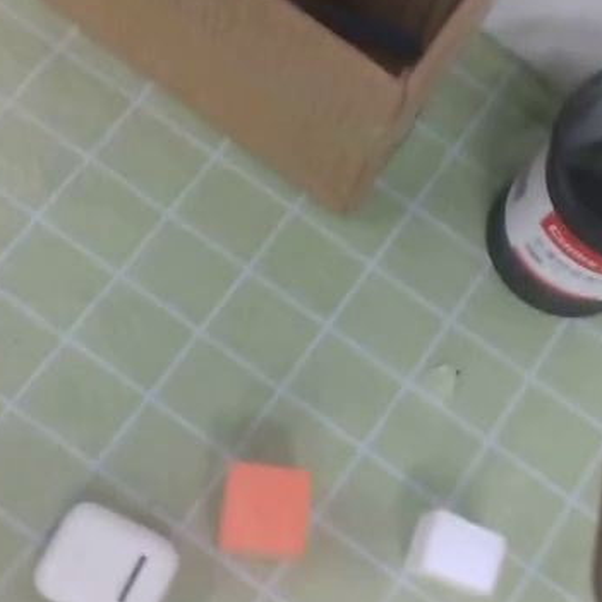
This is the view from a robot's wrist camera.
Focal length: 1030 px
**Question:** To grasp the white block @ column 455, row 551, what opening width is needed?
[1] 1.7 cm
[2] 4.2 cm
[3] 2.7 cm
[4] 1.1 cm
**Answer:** [2]

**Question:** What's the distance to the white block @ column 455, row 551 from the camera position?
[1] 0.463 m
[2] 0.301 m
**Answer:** [1]

